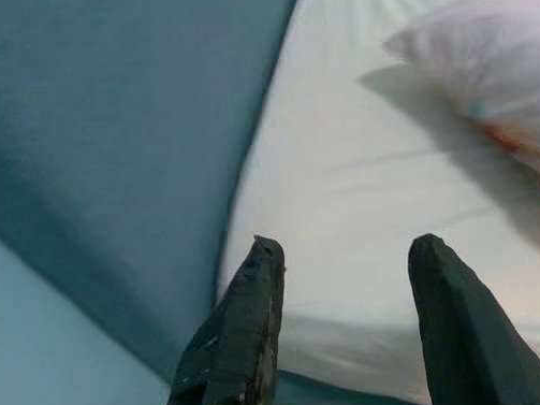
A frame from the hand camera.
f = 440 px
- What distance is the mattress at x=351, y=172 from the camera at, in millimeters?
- ~531 millimeters
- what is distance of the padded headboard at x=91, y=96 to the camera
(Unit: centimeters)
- ~32.2 centimeters
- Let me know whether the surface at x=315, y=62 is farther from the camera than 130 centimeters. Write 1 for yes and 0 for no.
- 0
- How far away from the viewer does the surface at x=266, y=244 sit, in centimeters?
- ~10.2 centimeters
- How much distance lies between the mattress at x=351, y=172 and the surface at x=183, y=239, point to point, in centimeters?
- ~21.5 centimeters
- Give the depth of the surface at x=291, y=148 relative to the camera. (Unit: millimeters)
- ~577 millimeters
